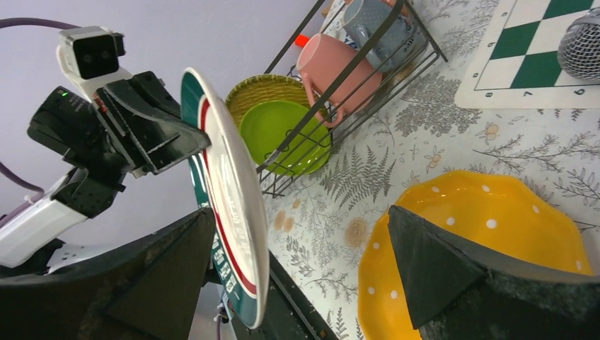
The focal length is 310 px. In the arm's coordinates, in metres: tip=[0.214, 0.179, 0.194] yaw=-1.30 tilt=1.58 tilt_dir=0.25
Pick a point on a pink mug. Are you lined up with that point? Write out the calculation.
Pink mug: pixel (332, 67)
Going straight down, the gripper lands at: (502, 292)
Gap right in the image ~ -0.048 m
Gap up in the image ~ 0.289 m
Image right, in the arm's axes = (cos(yaw), sin(yaw)) = (cos(-1.30), sin(-1.30)) = (0.267, -0.964)
Image up, in the arm's axes = (-sin(yaw), cos(yaw)) = (0.964, 0.267)
Move = gap right * image right + gap up * image up = -0.048 * (0.267, -0.964) + 0.289 * (0.964, 0.267) = (0.266, 0.123) m
Target = tip + move = (0.214, 0.179) + (0.266, 0.123) = (0.480, 0.302) m
Distance to move = sqrt(0.266**2 + 0.123**2) = 0.293 m
Lined up (within 0.02 m)? 0.293 >= 0.02, so no
